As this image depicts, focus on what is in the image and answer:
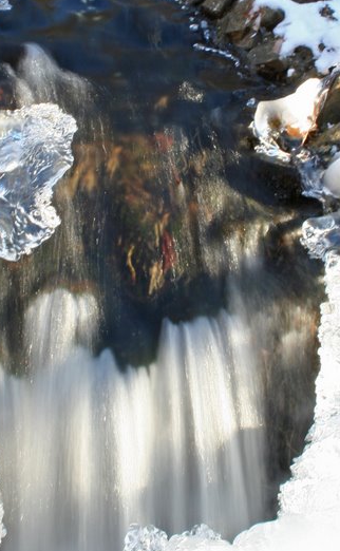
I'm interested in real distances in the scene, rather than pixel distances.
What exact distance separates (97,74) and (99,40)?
1.73 feet

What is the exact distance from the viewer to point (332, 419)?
278cm

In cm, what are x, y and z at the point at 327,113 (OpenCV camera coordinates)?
(86, -88, 397)

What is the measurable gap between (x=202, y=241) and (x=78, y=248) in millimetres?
561

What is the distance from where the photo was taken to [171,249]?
3277 millimetres

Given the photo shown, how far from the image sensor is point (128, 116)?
4.06 meters

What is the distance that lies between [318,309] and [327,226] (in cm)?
54

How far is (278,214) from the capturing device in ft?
11.6

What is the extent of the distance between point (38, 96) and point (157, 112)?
0.71 meters

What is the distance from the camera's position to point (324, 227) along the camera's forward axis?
136 inches

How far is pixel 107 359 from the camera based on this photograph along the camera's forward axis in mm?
2837

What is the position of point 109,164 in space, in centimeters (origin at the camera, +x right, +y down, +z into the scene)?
(-31, -57, 370)

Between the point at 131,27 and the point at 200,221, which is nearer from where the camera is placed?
the point at 200,221

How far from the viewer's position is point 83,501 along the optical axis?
2.58 m

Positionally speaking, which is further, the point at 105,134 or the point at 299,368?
the point at 105,134

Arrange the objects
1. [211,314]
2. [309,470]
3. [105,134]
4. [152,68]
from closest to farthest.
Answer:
[309,470] < [211,314] < [105,134] < [152,68]

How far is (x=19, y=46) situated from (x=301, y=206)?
7.33ft

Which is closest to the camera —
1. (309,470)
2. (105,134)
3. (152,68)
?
(309,470)

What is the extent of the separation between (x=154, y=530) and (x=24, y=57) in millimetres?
3082

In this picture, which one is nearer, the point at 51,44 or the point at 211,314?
the point at 211,314

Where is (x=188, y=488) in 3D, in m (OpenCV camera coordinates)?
(0.06, 0.72, 2.64)

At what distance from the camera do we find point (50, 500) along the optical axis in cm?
255

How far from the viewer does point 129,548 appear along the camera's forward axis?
2475 millimetres
